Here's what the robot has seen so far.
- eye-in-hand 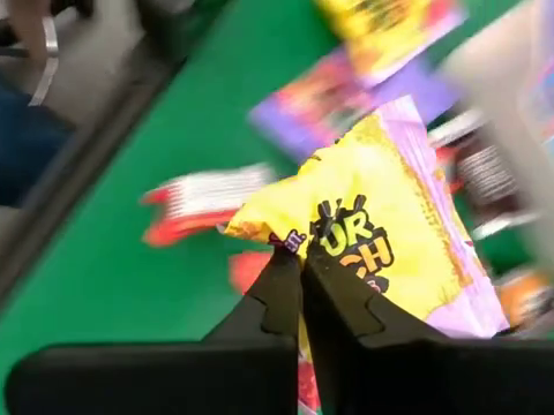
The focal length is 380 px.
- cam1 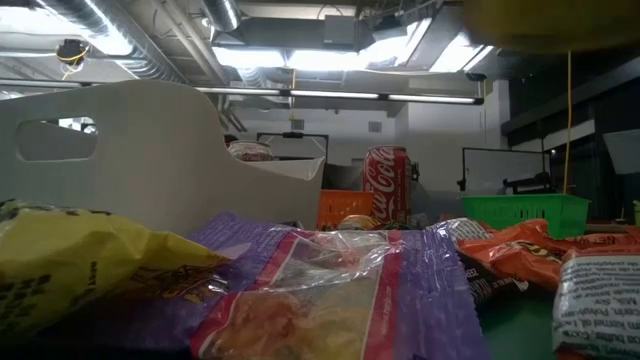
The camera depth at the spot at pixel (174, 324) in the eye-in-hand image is 20.3 cm.
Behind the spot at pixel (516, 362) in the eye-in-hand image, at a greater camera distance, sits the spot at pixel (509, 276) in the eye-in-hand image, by 19.8 cm.
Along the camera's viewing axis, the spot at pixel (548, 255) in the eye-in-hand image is 24.8 cm out.
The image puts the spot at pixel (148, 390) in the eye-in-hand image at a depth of 3.5 cm.
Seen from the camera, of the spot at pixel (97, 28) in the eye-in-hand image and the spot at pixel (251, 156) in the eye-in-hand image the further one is the spot at pixel (97, 28) in the eye-in-hand image.
